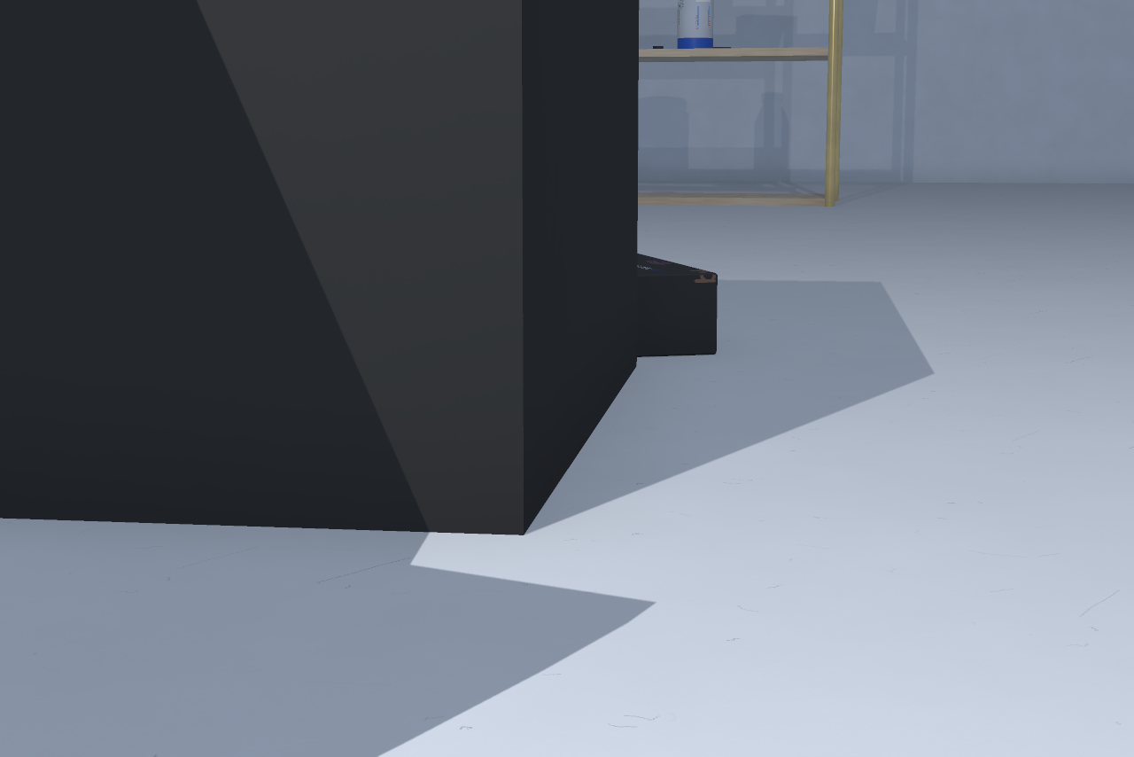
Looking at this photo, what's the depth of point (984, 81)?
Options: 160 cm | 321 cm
321 cm
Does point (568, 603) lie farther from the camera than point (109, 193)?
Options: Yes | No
No
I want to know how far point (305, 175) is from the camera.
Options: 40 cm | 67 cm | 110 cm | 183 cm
40 cm
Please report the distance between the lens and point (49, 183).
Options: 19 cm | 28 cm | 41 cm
41 cm
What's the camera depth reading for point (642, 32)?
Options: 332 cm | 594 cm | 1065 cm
332 cm
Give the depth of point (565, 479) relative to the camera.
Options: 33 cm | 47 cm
47 cm
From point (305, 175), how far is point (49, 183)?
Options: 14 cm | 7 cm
7 cm
